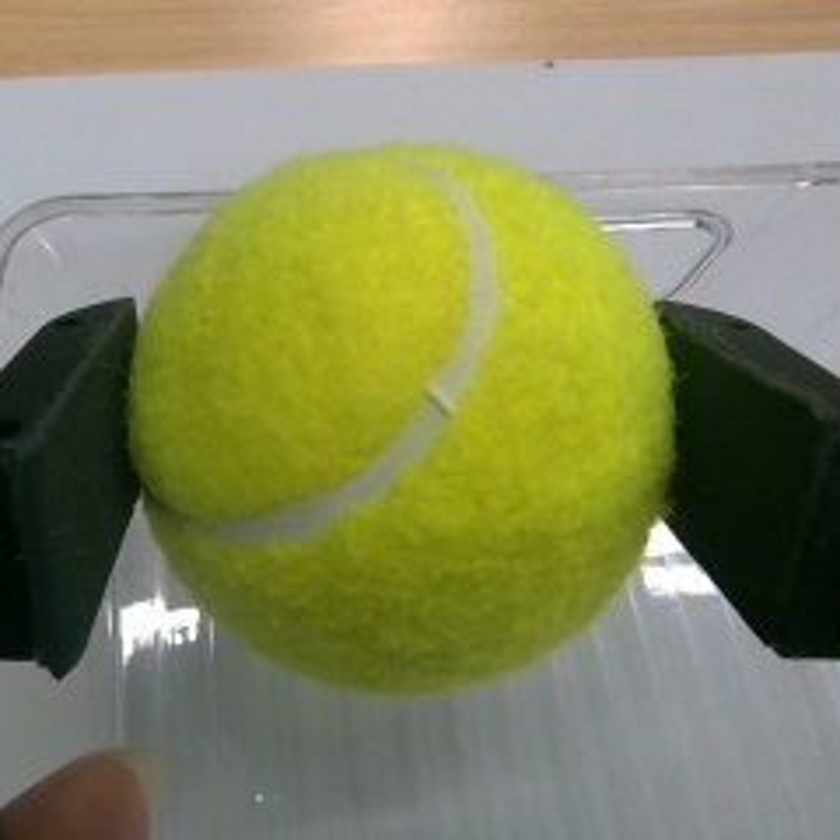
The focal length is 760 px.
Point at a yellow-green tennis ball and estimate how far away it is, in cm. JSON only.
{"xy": [400, 393], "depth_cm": 7.7}
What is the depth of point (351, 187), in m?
0.085
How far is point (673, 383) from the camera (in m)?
0.099
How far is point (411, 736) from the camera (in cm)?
15.0
